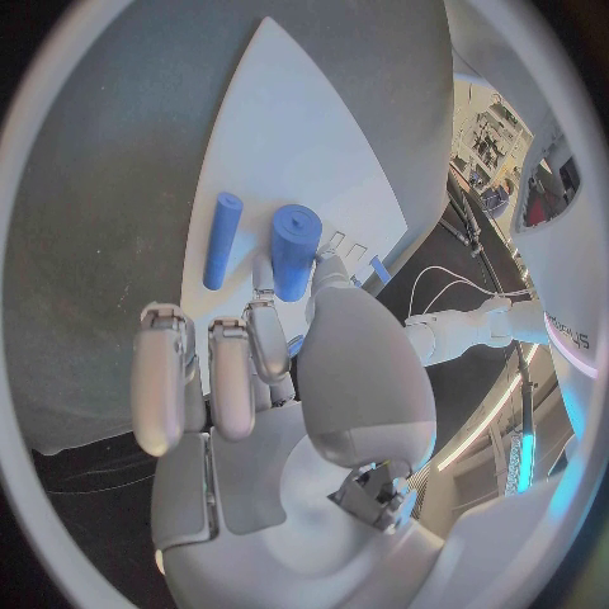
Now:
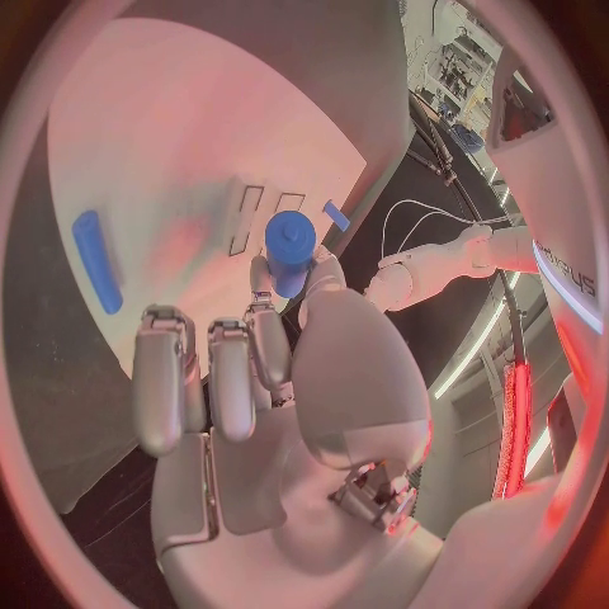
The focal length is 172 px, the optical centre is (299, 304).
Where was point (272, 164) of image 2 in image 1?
[350, 216]
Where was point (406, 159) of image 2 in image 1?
[438, 227]
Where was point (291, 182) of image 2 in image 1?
[357, 233]
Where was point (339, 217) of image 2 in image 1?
[383, 271]
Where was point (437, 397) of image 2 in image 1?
[439, 469]
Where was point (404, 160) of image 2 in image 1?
[436, 228]
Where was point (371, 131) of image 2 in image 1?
[416, 202]
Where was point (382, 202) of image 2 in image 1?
[412, 264]
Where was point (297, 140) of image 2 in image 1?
[370, 202]
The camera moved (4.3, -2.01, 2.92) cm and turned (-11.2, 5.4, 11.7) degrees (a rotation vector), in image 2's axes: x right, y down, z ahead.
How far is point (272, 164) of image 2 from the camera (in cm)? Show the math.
In image 1: (350, 216)
Lens distortion: too large to triangulate
Depth by eye ≈ 12.5 cm
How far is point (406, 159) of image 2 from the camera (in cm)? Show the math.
In image 1: (438, 227)
Lens distortion: too large to triangulate
Depth by eye ≈ 52.3 cm
